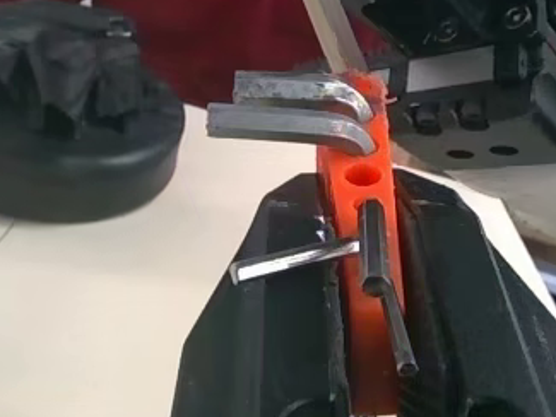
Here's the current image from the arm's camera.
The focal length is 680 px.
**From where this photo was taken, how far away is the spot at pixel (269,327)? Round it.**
Roughly 6 centimetres from the viewpoint.

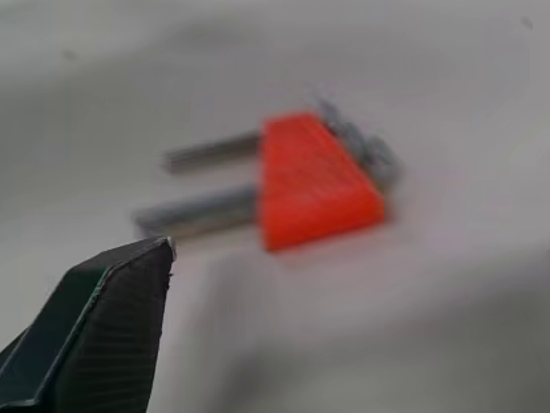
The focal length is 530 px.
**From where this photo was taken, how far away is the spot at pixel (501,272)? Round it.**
Roughly 10 centimetres from the viewpoint.

